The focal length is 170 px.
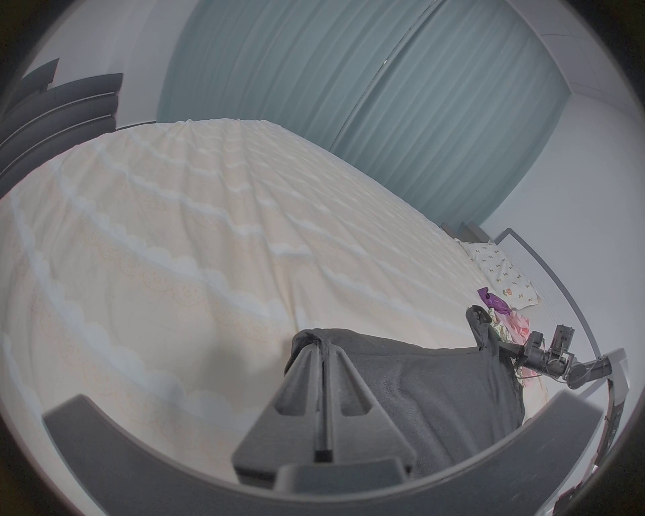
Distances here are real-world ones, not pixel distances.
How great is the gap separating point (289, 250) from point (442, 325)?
27.7 cm

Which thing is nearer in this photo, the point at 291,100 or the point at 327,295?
the point at 327,295

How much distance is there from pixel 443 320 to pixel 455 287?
230 mm

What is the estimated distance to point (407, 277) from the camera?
0.294m

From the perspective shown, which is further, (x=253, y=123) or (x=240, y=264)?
(x=253, y=123)

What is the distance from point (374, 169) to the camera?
4.104 ft

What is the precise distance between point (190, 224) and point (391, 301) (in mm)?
252

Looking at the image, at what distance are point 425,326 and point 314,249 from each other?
19.6cm

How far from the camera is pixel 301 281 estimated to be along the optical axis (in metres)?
0.167

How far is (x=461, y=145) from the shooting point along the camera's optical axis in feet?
3.330

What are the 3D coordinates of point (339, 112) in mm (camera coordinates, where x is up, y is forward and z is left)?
(1036, 1017, -120)

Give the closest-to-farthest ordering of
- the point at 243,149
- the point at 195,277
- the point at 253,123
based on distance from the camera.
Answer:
the point at 195,277, the point at 243,149, the point at 253,123

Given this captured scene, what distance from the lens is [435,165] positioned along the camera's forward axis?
1163 mm

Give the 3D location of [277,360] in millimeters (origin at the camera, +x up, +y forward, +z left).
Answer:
(-71, 107, 31)

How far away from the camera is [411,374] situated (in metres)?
0.148

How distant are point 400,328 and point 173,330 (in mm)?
222

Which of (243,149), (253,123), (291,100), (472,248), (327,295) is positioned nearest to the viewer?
(327,295)

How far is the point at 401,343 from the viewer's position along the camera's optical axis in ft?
0.550

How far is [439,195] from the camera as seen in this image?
4.329 ft

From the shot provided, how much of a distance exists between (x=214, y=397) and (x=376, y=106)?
151.2cm

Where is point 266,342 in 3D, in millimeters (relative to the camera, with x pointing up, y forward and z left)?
(-59, 112, 39)

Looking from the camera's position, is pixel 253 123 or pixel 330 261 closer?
pixel 330 261

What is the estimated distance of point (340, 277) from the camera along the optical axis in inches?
7.98
